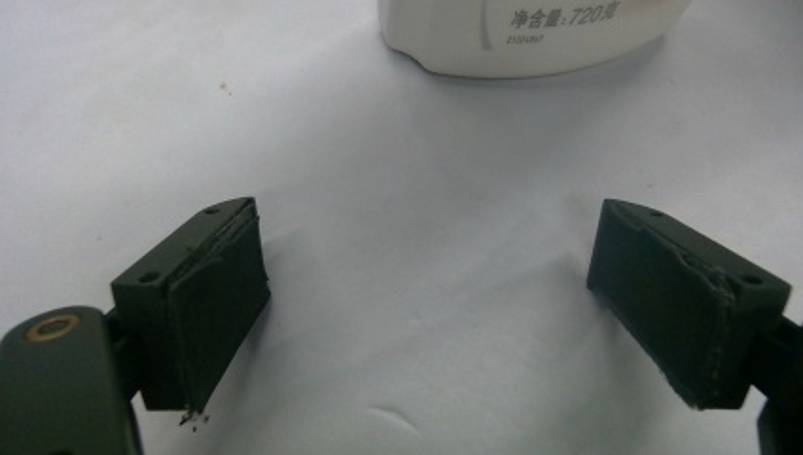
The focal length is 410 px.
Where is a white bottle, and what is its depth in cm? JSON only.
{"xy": [476, 38], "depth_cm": 11.2}
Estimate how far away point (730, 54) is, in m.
0.13
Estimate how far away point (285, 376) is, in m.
0.09
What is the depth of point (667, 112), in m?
0.12
